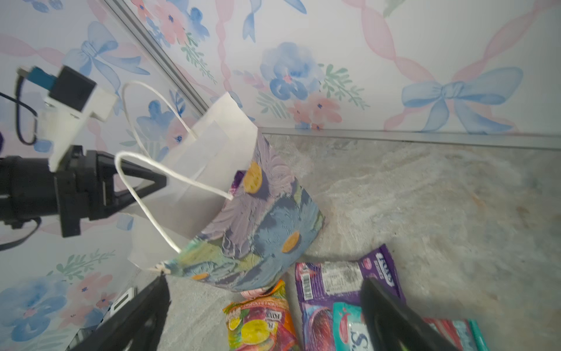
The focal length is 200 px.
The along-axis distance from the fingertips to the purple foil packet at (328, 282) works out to 0.14m.
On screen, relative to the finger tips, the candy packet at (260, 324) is lower.
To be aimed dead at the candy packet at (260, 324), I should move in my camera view down.
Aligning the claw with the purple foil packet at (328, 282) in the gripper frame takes 0.10m to the right and 0.19m down.
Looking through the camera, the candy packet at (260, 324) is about 0.32m away.
